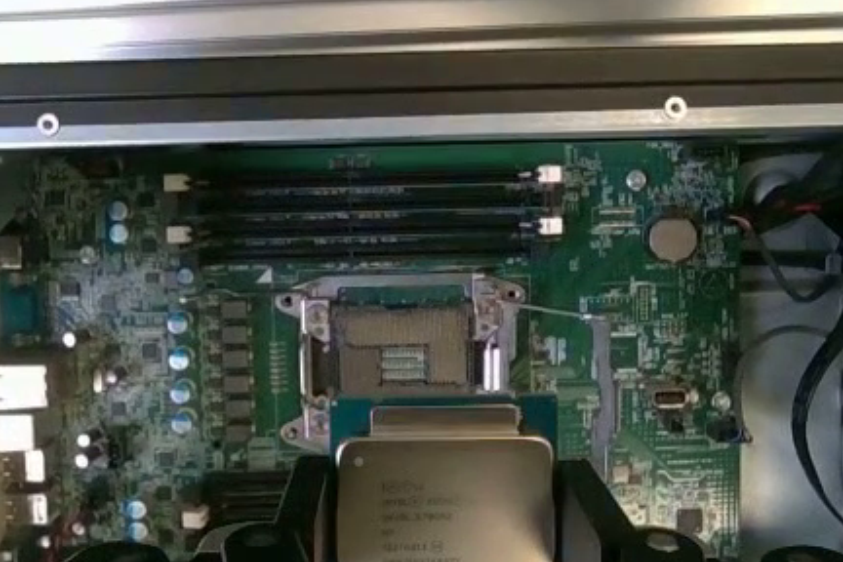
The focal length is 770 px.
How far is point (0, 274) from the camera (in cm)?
31.0
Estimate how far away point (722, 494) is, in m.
0.329
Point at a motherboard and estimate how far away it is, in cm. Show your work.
Position in the image: (240, 303)
Endpoints: (53, 352), (736, 348)
Size in pixels = √((736 − 53)² + (352 − 348)²) = 683 px
Physical size ≈ 28.5 cm
Distance = focal length × physical size ÷ size in pixels = 770 × 28.5 ÷ 683 = 32.1 cm
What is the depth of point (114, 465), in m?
0.315
